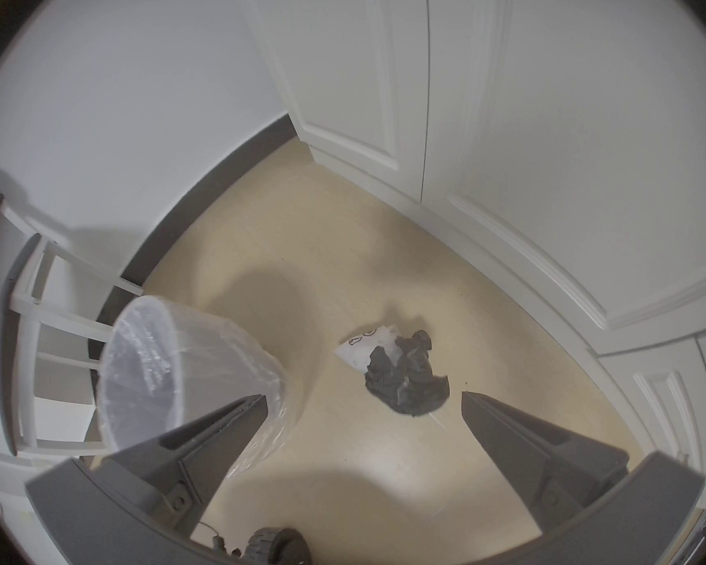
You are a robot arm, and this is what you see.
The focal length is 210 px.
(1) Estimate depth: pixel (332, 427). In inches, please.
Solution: 12.7 in
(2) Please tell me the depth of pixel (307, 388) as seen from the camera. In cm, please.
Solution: 36.0 cm
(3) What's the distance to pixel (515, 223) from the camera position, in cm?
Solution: 22.3 cm
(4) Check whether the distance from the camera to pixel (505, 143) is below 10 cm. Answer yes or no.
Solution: no
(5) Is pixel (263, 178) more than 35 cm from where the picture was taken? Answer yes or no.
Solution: yes
